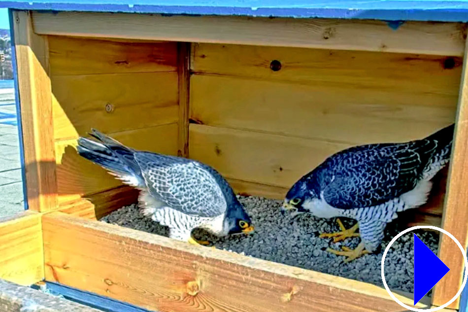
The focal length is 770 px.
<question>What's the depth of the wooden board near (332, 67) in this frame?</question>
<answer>Maybe 1.89 meters.</answer>
